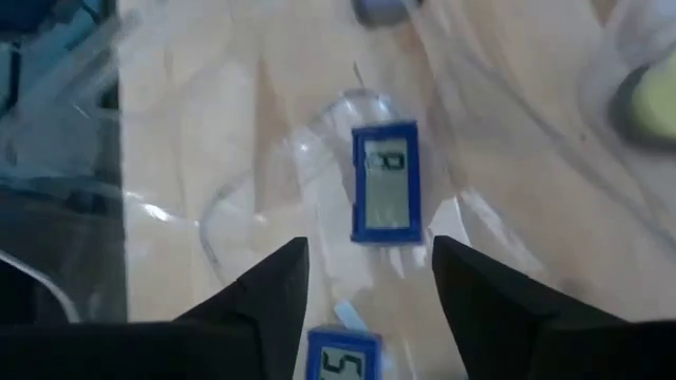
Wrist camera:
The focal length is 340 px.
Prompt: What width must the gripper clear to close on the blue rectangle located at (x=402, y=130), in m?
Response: I'd say 0.032 m.

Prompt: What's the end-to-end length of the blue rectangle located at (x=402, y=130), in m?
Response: around 0.061 m

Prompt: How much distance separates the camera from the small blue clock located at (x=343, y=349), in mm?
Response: Around 159 mm.

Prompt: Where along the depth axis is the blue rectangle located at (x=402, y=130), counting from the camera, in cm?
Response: 17.6 cm, roughly.

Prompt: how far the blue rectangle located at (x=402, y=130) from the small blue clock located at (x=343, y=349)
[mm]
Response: Just about 111 mm.

